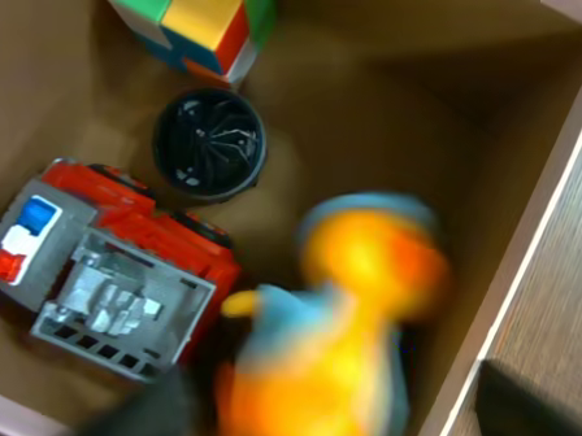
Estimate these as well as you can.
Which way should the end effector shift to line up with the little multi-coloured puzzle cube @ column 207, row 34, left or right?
Left.
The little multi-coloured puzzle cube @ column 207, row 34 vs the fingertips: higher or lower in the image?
Higher.
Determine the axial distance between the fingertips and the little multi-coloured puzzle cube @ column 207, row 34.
4.5 inches.
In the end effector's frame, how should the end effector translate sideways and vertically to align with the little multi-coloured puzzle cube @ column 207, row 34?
Left 2.0 inches and up 2.8 inches.
